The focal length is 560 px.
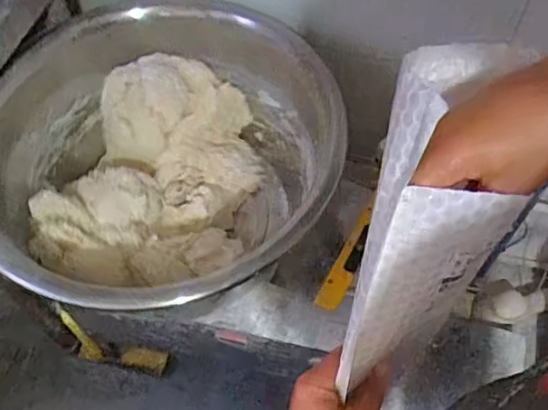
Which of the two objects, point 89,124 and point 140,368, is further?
point 140,368

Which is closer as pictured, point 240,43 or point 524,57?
point 524,57

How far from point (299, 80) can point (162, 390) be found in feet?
2.594

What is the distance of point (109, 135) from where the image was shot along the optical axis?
99.8cm

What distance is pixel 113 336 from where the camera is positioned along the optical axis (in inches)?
48.51

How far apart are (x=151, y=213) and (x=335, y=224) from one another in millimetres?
307

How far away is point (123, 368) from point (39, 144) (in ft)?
1.869

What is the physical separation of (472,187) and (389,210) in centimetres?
4.5

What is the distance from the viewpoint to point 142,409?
1.284 meters

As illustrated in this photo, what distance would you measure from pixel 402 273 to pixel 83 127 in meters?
0.868

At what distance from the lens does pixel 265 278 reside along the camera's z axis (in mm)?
948

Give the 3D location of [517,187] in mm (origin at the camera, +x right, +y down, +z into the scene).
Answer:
(128, -9, 293)

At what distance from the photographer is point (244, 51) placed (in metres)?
0.971

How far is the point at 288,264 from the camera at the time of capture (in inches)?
37.18

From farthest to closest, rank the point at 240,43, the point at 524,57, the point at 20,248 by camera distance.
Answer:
the point at 240,43 → the point at 20,248 → the point at 524,57

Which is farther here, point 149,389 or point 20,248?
point 149,389

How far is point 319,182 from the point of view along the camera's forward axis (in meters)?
1.031

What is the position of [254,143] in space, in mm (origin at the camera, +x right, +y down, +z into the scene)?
(-39, -126, 1127)

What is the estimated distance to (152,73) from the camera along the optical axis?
3.231 feet

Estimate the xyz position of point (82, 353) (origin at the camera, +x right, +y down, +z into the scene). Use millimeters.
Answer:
(-439, 342, 1277)

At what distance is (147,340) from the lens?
3.950 feet

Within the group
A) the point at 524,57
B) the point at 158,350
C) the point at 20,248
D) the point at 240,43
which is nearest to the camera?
the point at 524,57

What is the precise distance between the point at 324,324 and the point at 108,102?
529 millimetres
